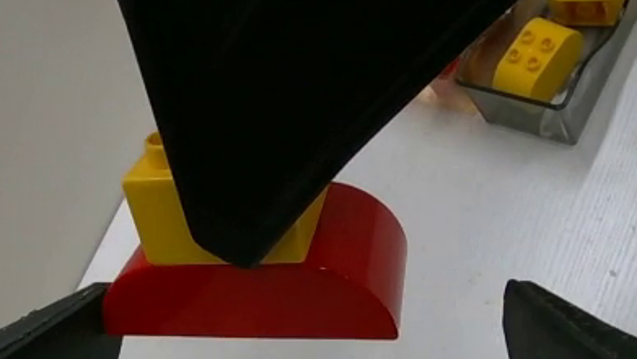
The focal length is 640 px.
**Stretching a string straight from the camera to each, which of the yellow brick at (541, 61) or the studded yellow block at (150, 188) needs more string?**
the yellow brick

**Measuring horizontal pixel position from the image's left edge, is the yellow brick at (541, 61) farther from that edge than the studded yellow block at (150, 188)?**
yes

**If the image were flipped vertically, which would be further left, the studded yellow block at (150, 188) or the yellow brick at (541, 61)?**
the studded yellow block

**Flicking between left and right images of a stereo camera here, which would appear to jump more: the yellow brick at (541, 61) or the studded yellow block at (150, 188)?**
the studded yellow block

